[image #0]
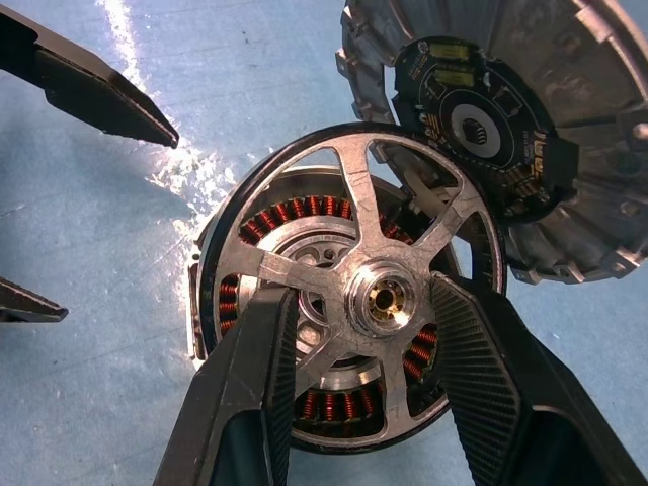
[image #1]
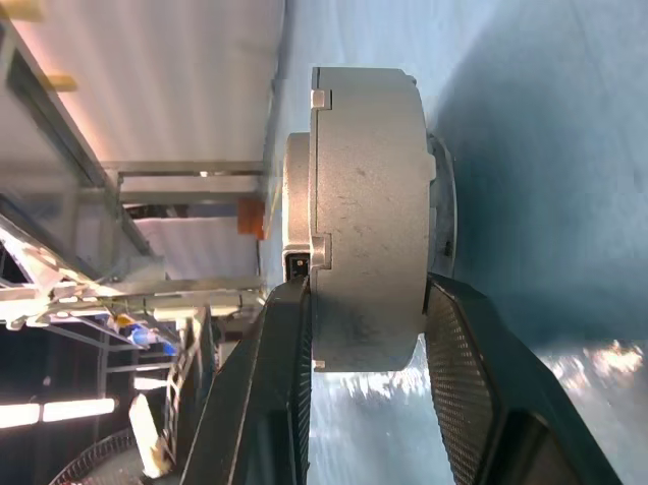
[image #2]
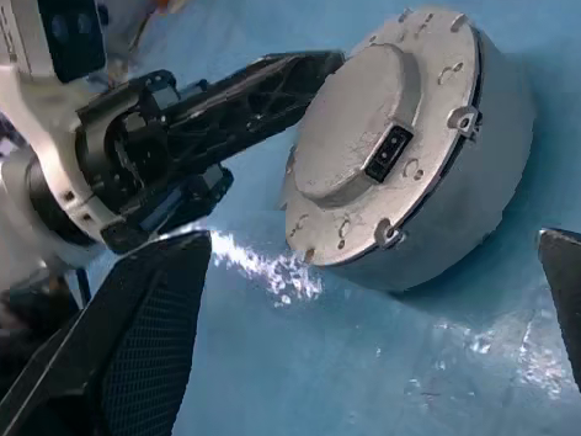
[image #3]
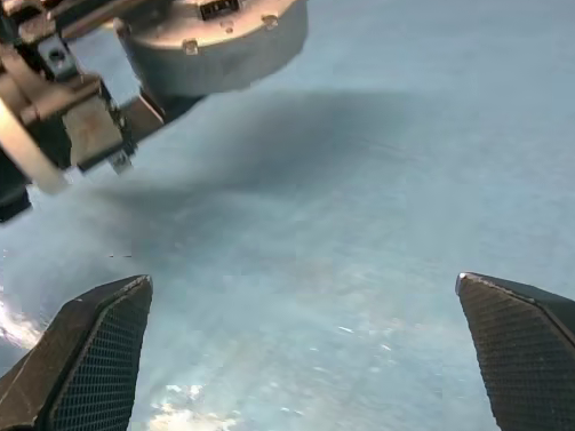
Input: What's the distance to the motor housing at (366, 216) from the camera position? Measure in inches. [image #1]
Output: 3.4
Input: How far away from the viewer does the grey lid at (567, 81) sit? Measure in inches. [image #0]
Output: 2.9
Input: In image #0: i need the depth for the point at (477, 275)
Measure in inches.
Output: 4.4
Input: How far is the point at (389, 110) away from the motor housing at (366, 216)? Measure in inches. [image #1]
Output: 1.1
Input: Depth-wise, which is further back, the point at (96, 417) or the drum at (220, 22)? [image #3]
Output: drum at (220, 22)
